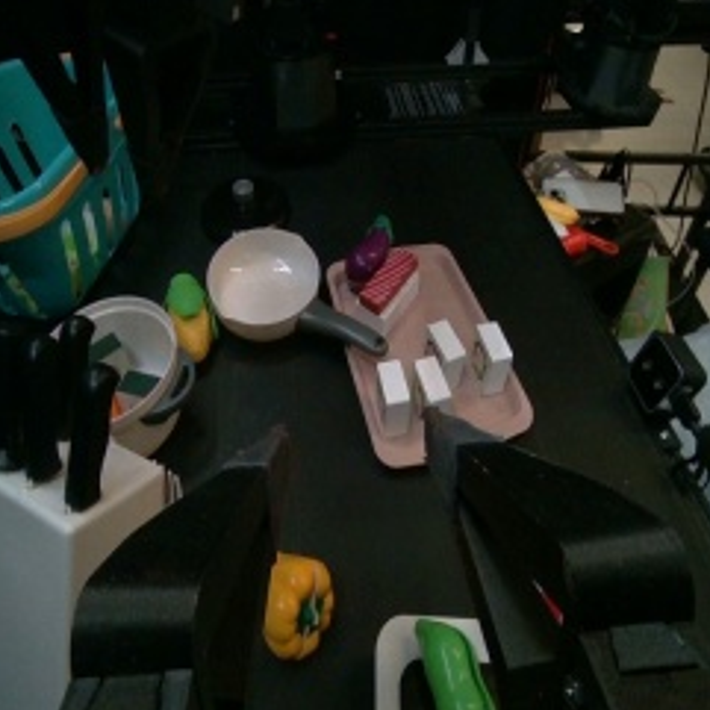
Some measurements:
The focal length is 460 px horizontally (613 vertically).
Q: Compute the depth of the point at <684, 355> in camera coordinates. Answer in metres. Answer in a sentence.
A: The estimated depth of the point at <684, 355> from the camera is 0.383 m.
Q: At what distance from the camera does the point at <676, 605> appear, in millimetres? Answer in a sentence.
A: From the lens, the point at <676, 605> is about 72 mm away.
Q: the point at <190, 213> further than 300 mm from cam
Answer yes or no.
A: Yes.
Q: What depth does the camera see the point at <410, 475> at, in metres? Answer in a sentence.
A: Along the camera's viewing axis, the point at <410, 475> is 0.366 m out.
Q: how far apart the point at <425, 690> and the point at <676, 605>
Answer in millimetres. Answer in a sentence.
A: The vector from the point at <425, 690> to the point at <676, 605> has a length of 213 mm.
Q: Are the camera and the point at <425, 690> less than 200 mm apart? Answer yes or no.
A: No.
